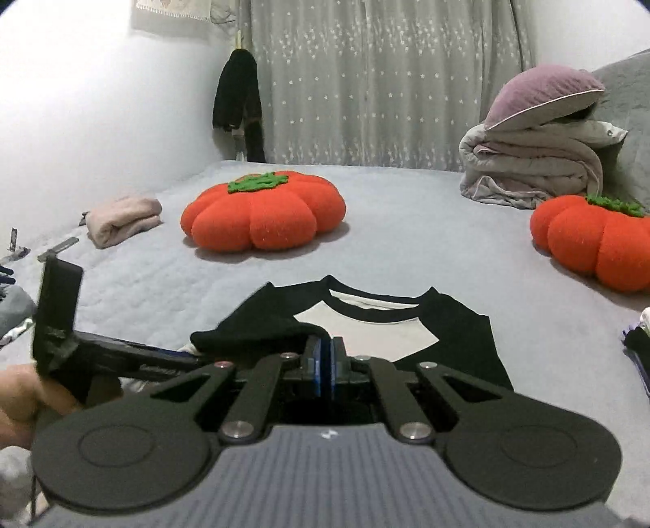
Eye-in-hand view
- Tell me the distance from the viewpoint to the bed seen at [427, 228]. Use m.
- Around 0.659 meters.
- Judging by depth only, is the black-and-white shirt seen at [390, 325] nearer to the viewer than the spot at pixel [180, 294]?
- Yes.
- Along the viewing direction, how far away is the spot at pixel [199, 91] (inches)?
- Around 83.8 inches.
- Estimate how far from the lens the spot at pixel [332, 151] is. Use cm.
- Around 243.0 centimeters.
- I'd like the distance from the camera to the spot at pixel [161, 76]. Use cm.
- Around 174.0 centimeters.
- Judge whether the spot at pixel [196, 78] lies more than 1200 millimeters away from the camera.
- Yes.
